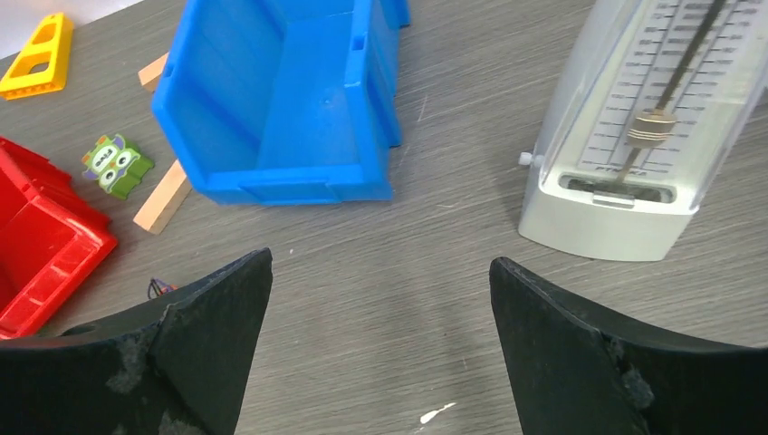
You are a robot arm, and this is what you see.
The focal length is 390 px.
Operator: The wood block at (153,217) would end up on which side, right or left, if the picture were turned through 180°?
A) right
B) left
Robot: A
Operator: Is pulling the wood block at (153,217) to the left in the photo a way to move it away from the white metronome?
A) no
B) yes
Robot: B
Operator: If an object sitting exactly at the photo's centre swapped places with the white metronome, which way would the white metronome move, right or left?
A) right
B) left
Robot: B
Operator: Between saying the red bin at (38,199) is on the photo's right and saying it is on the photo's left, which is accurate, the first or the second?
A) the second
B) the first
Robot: A
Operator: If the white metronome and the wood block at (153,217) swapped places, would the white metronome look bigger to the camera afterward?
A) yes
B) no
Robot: B
